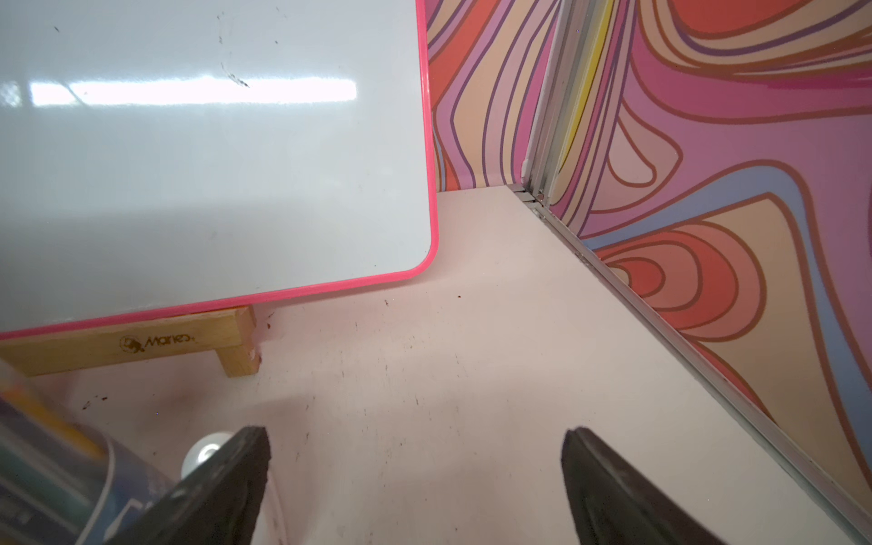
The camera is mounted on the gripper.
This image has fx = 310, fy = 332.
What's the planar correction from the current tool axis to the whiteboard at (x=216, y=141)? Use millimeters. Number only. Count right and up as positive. (-121, 73)
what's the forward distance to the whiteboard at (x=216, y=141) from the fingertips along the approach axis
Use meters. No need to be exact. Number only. 0.12
